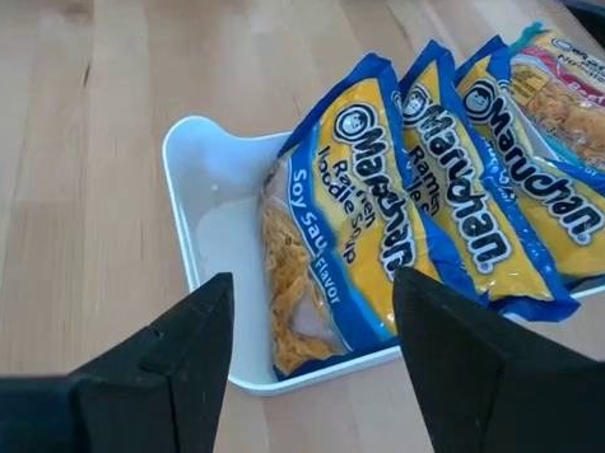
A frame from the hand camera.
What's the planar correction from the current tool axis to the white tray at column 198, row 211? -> Left by 0.06 m, down by 0.03 m.
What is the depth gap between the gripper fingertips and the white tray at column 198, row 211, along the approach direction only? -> 0.16 m.
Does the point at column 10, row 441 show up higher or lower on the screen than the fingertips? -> Lower.
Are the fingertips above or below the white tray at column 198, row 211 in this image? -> Below.
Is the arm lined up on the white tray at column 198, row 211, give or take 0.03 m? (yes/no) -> No.
